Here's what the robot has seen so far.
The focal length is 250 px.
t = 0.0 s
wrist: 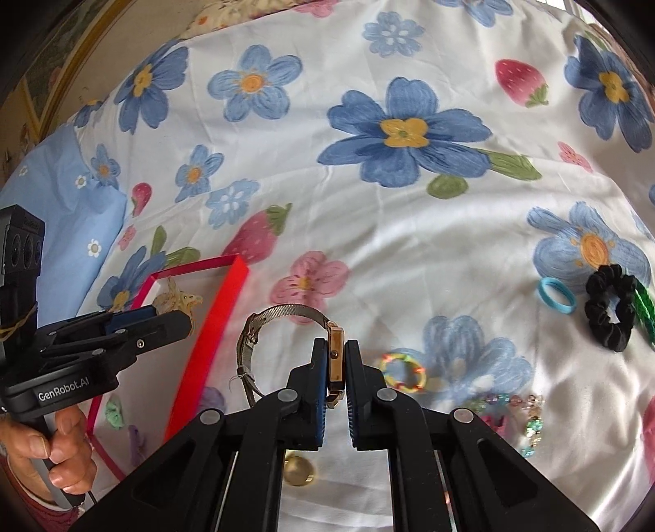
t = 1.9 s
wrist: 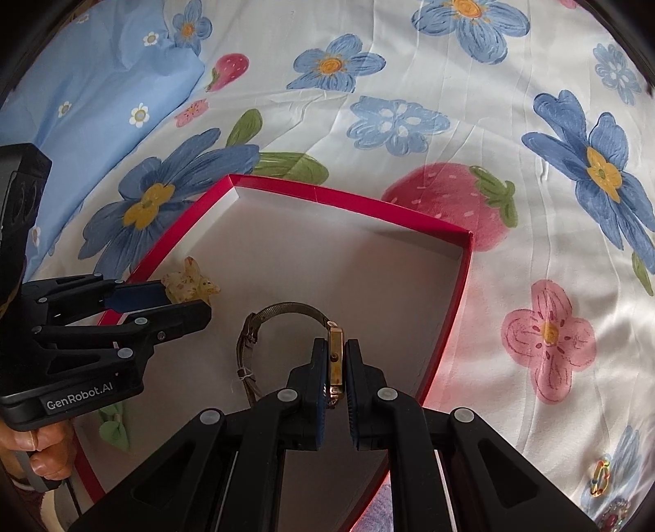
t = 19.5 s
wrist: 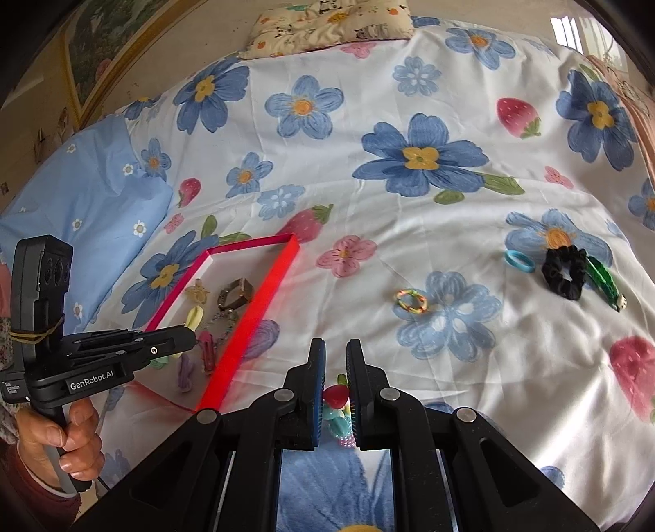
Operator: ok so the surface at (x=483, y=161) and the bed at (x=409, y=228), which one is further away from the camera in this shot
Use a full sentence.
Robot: Of the pair the surface at (x=483, y=161) and the bed at (x=409, y=228), the one farther out is the surface at (x=483, y=161).
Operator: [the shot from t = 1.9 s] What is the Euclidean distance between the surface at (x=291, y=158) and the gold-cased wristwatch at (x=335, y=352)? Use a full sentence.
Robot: distance from the surface at (x=291, y=158) to the gold-cased wristwatch at (x=335, y=352) is roughly 0.212 metres
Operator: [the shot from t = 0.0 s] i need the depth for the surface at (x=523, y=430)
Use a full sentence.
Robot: Seen from the camera, the surface at (x=523, y=430) lies at a depth of 0.103 metres.
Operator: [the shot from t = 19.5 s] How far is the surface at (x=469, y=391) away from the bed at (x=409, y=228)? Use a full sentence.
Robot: The real-world distance between the surface at (x=469, y=391) and the bed at (x=409, y=228) is approximately 0.230 metres.
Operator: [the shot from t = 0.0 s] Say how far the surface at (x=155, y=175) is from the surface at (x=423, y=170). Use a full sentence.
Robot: The straight-line distance between the surface at (x=155, y=175) and the surface at (x=423, y=170) is 0.612 metres.
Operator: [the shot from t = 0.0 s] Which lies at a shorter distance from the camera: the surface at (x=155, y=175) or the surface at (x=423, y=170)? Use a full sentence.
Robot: The nearer to the camera, of the surface at (x=155, y=175) and the surface at (x=423, y=170), is the surface at (x=423, y=170).
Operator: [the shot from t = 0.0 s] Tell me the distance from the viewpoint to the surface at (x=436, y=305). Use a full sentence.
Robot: The z-distance from the camera to the surface at (x=436, y=305) is 0.182 metres.
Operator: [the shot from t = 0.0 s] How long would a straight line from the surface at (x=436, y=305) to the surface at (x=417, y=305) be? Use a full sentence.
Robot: The vector from the surface at (x=436, y=305) to the surface at (x=417, y=305) has a length of 0.015 metres.
